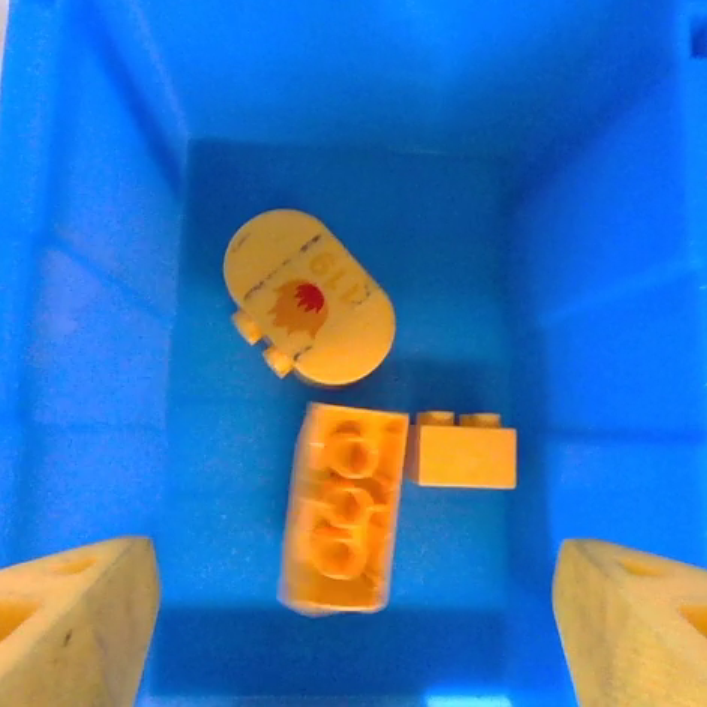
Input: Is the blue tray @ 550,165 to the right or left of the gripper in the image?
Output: Right.
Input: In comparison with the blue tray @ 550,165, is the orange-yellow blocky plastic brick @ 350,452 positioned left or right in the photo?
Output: Left.
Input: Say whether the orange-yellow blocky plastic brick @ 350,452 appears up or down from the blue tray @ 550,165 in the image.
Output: Down.
